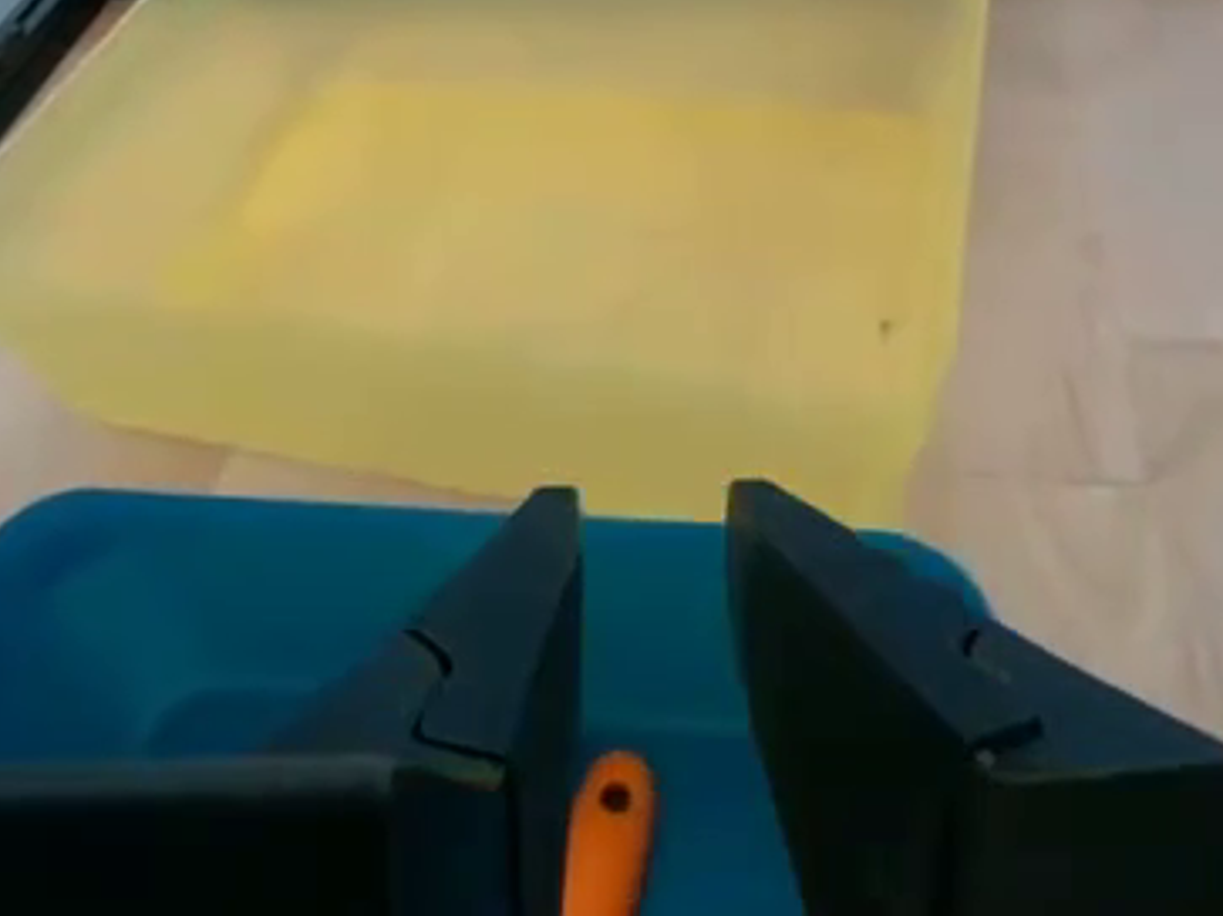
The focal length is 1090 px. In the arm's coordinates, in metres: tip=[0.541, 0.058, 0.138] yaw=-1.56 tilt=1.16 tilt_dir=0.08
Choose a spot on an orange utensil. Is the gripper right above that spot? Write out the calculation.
Orange utensil: at (611, 830)
Where the gripper would land: below the picture
Offset right in the picture ≈ -0.017 m
Offset up in the picture ≈ 0.020 m
Picture right, in the arm's axes = (cos(yaw), sin(yaw)) = (cos(-1.56), sin(-1.56)) = (0.011, -1.000)
Picture up, in the arm's axes = (-sin(yaw), cos(yaw)) = (1.000, 0.011)
Move = offset right × picture right + offset up × picture up = -0.017 × (0.011, -1.000) + 0.020 × (1.000, 0.011) = (0.020, 0.017) m
New position = tip + move = (0.541, 0.058) + (0.020, 0.017) = (0.561, 0.075) m
Distance to move = √(0.020² + 0.017²) = 0.026 m
Lined up (within 0.02 m)? 0.026 ≥ 0.02, so no
